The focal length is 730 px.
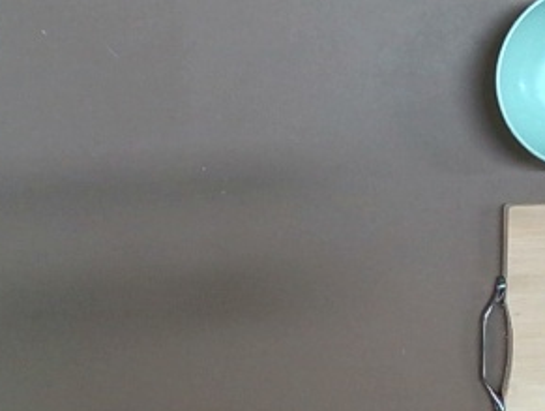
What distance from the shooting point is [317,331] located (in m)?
0.599

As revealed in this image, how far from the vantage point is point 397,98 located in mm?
565

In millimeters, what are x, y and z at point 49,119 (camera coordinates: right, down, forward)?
(-176, -69, 591)

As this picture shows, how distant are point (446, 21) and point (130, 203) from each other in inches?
11.41

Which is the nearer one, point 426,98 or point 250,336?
point 426,98

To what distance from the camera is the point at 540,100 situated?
0.546 m

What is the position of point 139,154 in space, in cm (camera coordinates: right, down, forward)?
(-10.5, -4.1, 58.9)

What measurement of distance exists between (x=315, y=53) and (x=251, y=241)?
15.8 centimetres

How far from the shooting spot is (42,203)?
602 millimetres

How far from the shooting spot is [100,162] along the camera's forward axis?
59.2 cm

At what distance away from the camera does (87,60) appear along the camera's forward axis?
0.581 metres

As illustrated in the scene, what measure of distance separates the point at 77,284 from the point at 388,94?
295 mm

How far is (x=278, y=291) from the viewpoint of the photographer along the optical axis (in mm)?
596

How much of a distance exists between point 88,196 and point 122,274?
6.9 cm

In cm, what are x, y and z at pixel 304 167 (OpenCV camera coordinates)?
(2.6, -3.0, 57.9)

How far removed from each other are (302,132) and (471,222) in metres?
0.154

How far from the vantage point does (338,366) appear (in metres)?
0.602

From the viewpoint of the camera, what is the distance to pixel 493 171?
56.8 cm

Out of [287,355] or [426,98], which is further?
[287,355]

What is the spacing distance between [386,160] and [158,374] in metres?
0.258

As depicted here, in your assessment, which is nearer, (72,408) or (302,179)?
(302,179)
